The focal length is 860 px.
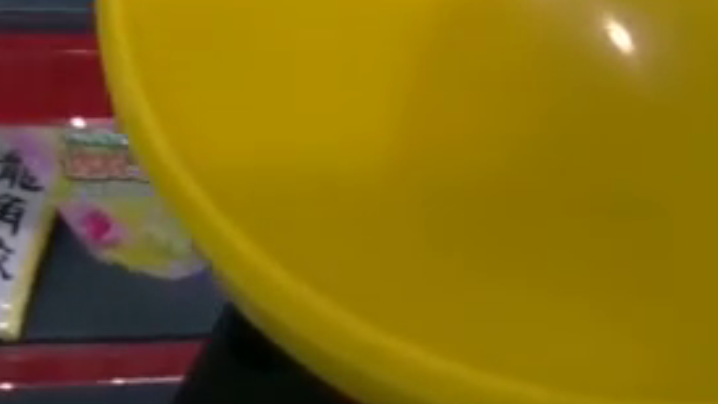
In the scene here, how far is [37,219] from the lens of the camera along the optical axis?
2.406 feet

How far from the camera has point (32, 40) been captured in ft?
1.117

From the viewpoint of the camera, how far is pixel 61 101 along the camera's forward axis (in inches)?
14.17

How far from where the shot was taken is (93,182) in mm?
649

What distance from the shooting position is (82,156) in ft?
2.065

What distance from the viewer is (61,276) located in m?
0.735
